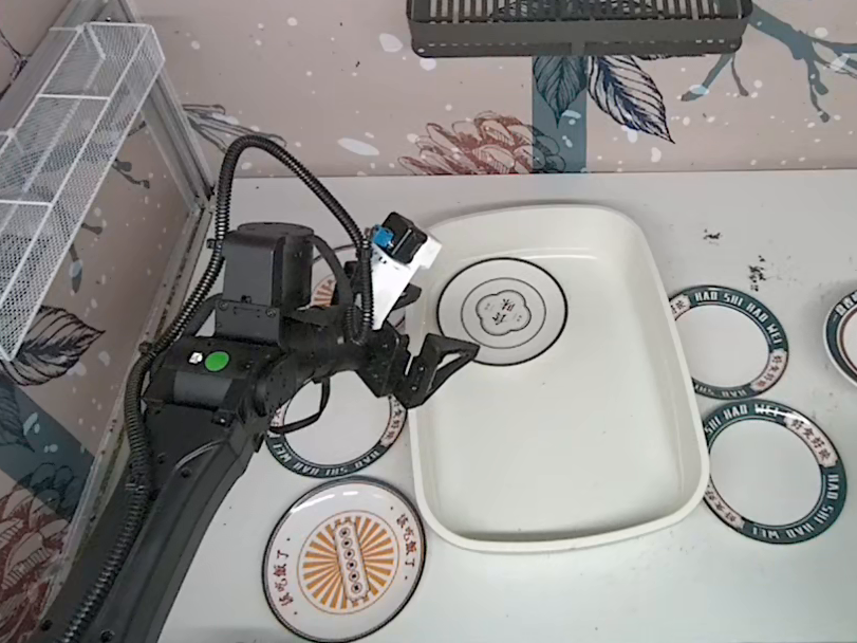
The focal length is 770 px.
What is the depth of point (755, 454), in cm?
93.2
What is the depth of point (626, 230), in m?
1.067
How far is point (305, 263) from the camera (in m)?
0.594
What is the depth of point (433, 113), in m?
1.192
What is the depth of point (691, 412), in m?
0.875
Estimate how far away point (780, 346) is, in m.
1.017
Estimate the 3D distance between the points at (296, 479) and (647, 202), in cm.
65.1
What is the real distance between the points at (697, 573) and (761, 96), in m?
0.690
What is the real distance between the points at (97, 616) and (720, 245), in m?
0.929
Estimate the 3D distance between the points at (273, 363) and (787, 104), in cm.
91.4
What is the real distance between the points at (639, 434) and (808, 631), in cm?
27.2
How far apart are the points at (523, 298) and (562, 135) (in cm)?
29.2
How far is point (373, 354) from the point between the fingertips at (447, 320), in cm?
10.5
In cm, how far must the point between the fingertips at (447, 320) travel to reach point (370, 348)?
11.0
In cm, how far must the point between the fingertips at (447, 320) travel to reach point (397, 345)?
11.1
